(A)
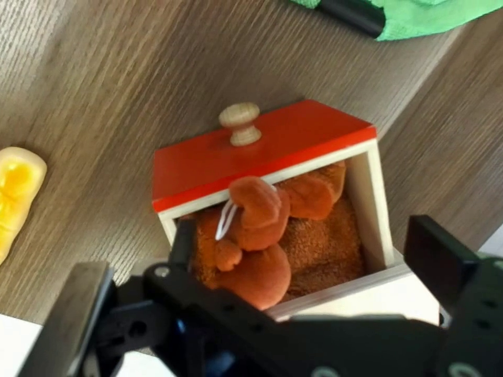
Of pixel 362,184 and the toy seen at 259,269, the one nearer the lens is the toy seen at 259,269.
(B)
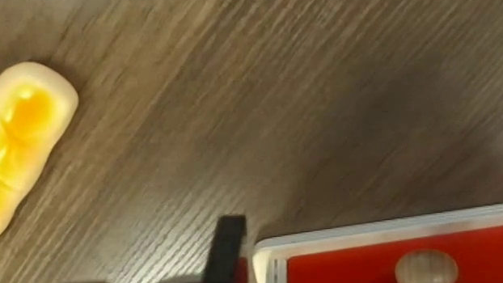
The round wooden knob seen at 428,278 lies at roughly 21.8 cm from the camera.
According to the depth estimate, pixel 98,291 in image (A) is 9.9 cm from the camera.
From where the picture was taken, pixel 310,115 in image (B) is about 25.5 cm away.
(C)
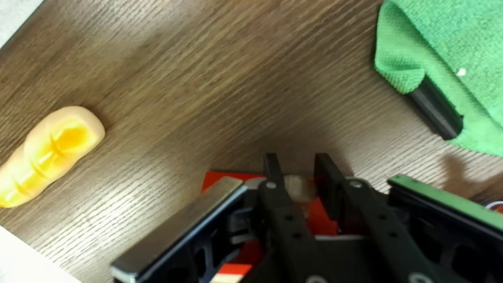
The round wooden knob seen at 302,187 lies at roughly 17.0 cm from the camera.
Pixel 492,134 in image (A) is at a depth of 31.6 cm.
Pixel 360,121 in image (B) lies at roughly 25.4 cm from the camera.
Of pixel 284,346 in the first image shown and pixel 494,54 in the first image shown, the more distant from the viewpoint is pixel 494,54 in the first image shown.
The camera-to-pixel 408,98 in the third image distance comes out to 18.7 cm.
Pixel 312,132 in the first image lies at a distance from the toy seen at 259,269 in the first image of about 8.0 cm.
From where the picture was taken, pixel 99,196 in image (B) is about 28.1 cm away.
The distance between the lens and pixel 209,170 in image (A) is 20.2 cm.
